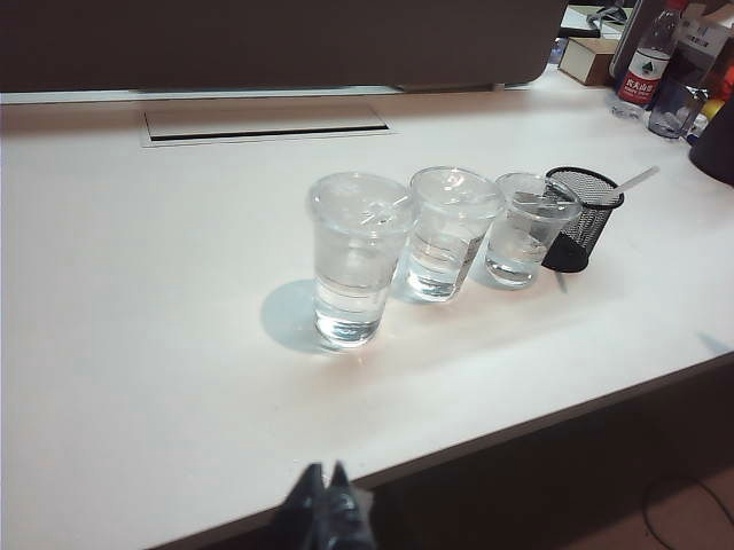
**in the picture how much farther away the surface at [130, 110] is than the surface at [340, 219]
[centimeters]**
39.4 cm

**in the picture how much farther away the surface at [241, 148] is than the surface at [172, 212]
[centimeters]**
13.9 cm

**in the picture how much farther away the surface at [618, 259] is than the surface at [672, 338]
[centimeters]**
10.4 cm

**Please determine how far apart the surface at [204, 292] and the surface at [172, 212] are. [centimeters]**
14.8 cm

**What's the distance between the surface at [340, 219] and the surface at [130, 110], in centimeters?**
56.5 cm

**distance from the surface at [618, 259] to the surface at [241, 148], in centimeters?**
54.5 cm

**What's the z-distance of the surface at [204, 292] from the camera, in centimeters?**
52.8 cm

